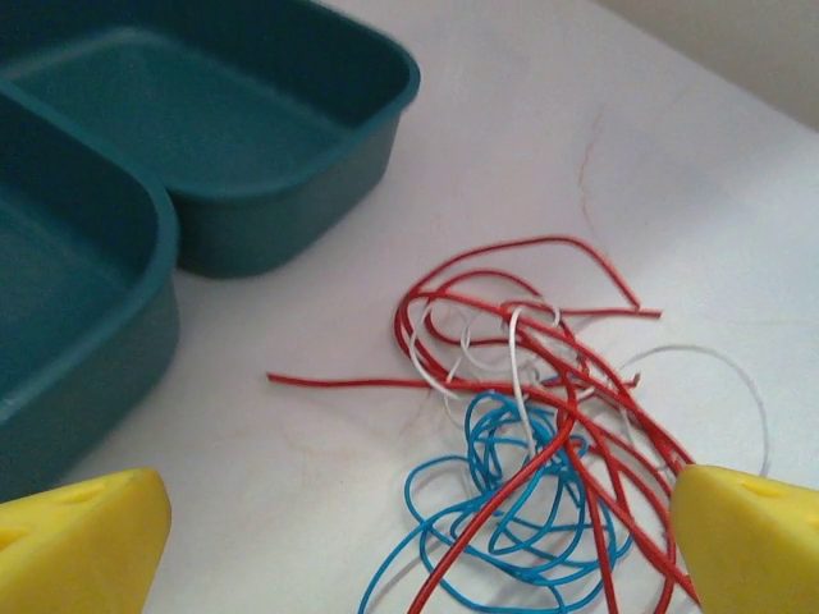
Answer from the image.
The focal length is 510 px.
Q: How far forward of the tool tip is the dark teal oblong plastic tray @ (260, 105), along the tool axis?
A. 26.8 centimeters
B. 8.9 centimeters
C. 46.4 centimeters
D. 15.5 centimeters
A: A
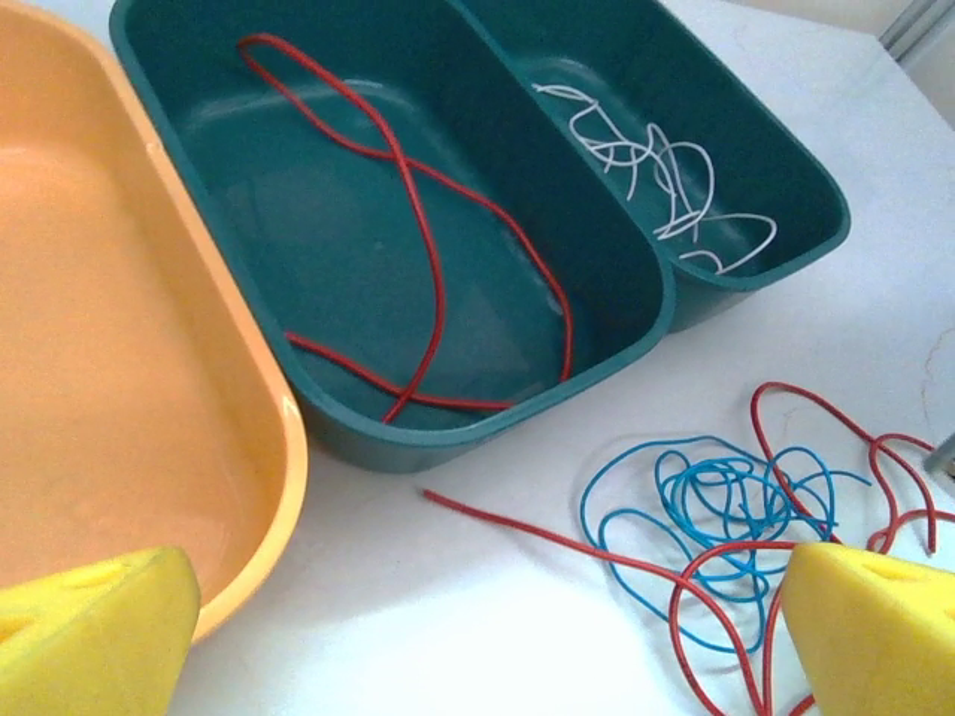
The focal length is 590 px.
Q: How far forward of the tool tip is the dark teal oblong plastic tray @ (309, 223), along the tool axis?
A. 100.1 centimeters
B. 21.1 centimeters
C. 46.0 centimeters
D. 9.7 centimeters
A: B
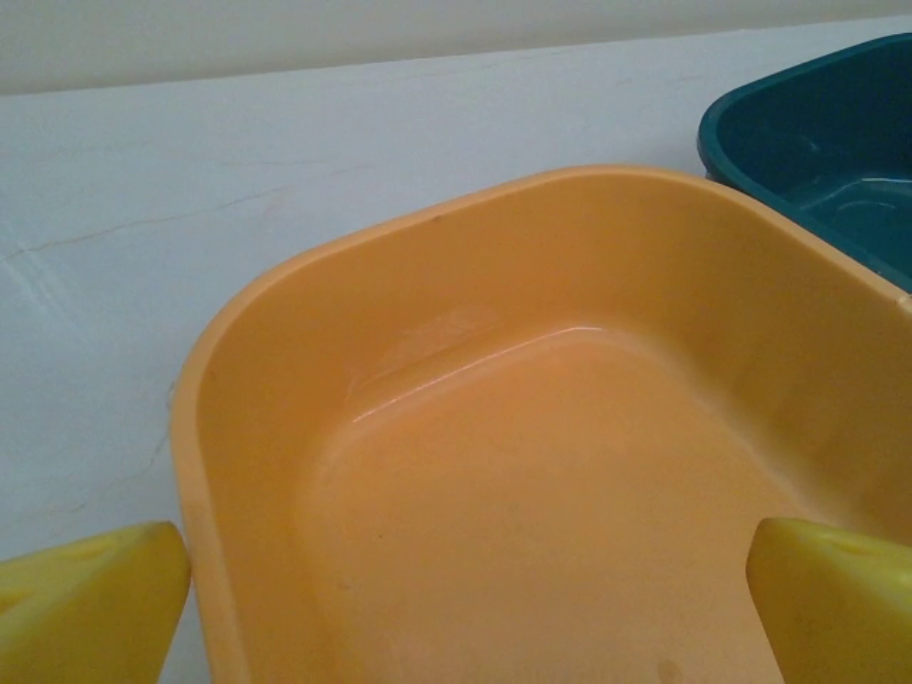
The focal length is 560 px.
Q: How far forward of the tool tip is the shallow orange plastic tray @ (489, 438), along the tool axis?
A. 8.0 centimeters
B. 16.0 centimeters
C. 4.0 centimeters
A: A
